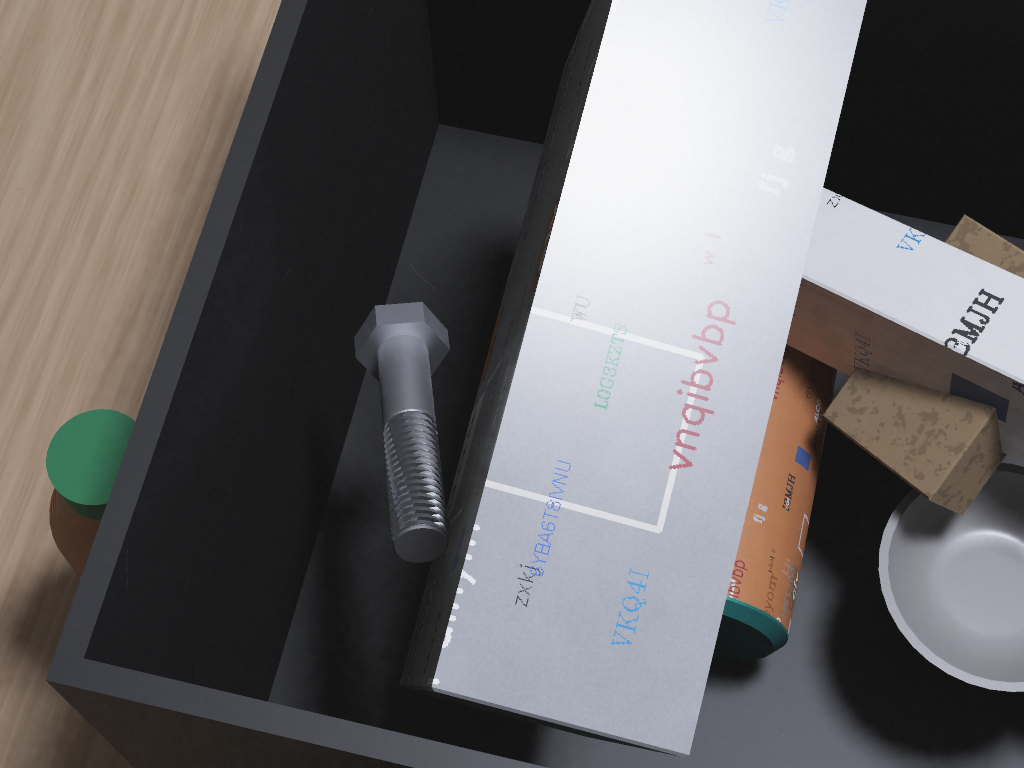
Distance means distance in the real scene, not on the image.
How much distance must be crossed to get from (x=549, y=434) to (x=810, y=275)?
7.08 inches

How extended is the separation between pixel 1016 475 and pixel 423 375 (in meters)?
0.203

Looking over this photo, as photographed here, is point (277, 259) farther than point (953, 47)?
No

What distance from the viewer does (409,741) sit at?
1.347 ft

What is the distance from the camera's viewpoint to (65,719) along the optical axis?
637 mm

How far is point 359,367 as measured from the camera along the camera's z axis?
0.672 metres

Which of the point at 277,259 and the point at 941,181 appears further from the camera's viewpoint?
the point at 941,181

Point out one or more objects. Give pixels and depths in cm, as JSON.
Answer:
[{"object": "bolt", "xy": [409, 422], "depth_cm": 51.9}]

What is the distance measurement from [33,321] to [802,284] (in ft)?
1.002

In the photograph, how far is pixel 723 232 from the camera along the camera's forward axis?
429 millimetres

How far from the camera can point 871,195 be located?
70.1 cm

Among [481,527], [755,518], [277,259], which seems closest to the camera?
[481,527]

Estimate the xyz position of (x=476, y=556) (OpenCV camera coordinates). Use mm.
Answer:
(-8, 39, 410)

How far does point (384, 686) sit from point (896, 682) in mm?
180

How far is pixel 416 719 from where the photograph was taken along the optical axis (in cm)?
63.2

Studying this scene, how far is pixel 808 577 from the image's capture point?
2.133 ft

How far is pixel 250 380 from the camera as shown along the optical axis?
517 mm

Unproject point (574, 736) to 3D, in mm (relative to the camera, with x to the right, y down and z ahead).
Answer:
(22, 123, 629)
